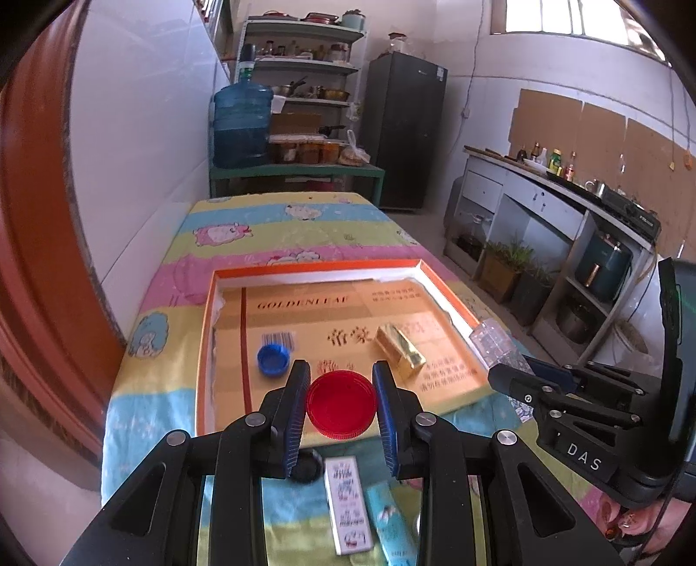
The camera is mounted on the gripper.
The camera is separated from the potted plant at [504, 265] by 1225 mm.
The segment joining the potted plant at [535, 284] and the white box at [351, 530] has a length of 1337 mm.
